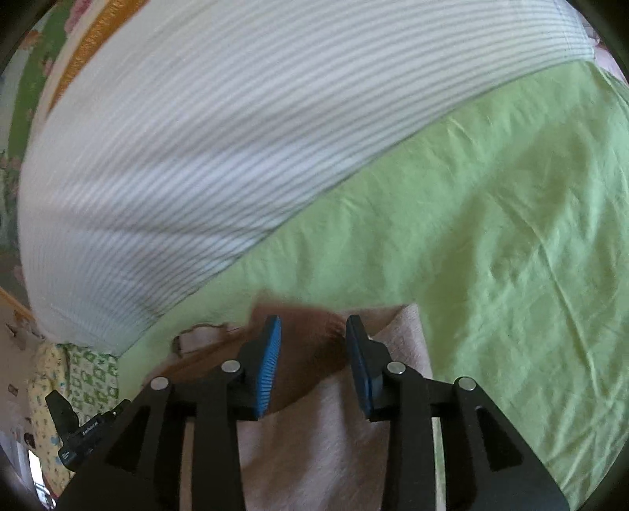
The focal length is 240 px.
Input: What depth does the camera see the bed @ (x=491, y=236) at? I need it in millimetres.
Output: Maybe 135 millimetres.
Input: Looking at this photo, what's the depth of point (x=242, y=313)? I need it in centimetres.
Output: It's 24.8 centimetres away.
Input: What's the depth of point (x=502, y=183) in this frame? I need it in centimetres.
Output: 13.8 centimetres.
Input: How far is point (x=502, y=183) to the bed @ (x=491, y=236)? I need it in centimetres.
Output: That's roughly 4.9 centimetres.
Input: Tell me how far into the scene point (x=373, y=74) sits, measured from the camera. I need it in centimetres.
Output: 14.9 centimetres from the camera.
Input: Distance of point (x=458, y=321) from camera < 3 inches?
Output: No
